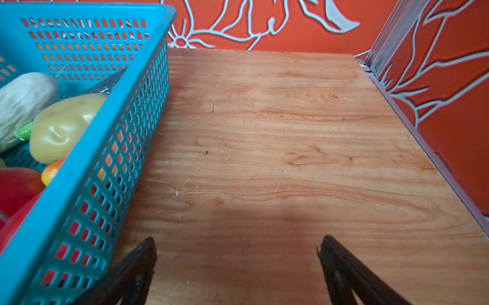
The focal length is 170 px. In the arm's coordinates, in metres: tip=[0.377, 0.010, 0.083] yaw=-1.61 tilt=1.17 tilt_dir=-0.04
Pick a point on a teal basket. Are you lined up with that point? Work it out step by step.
Teal basket: pixel (84, 40)
Spot straight below the gripper: (237, 265)
Gap right in the image ≈ -0.218 m
Gap up in the image ≈ 0.248 m
Image right, in the arm's axes = (cos(yaw), sin(yaw)) = (cos(-1.61), sin(-1.61)) = (-0.039, -0.999)
Image up, in the arm's axes = (-sin(yaw), cos(yaw)) = (0.999, -0.039)
Move = gap right * image right + gap up * image up = -0.218 * (-0.039, -0.999) + 0.248 * (0.999, -0.039) = (0.256, 0.208) m
Goal = tip + move = (0.377, 0.010) + (0.256, 0.208) = (0.633, 0.218) m
Length of the move = sqrt(0.256^2 + 0.208^2) = 0.330 m
Lined up (within 0.02 m)? 0.330 >= 0.02, so no
